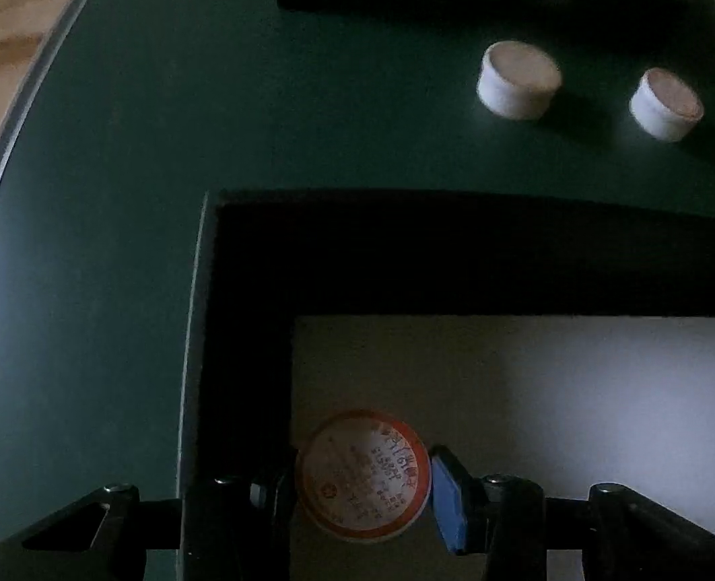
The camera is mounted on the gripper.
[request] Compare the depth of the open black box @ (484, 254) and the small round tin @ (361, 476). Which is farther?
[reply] I'd go with the open black box.
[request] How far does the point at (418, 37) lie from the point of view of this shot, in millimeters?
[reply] It's roughly 264 mm from the lens.
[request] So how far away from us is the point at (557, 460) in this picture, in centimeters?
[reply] 17.1 cm or so.
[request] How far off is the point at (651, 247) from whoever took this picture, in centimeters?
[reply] Close to 16.4 cm.
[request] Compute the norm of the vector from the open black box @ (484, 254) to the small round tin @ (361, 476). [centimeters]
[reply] That's roughly 8.4 cm.
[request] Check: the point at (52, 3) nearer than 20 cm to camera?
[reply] no
